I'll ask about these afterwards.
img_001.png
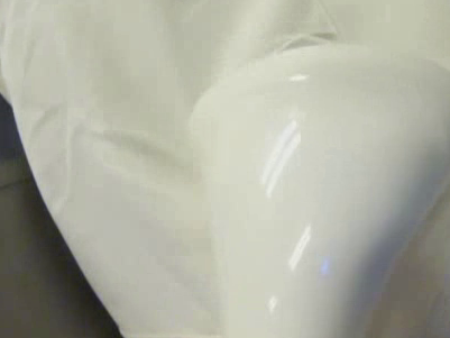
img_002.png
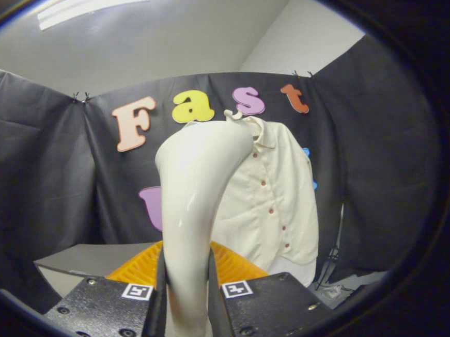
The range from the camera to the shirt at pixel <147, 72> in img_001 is 181mm.
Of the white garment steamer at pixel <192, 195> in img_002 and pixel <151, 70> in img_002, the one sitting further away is pixel <151, 70> in img_002.
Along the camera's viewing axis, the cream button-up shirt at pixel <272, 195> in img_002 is 484mm out.
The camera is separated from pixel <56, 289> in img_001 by 218mm.
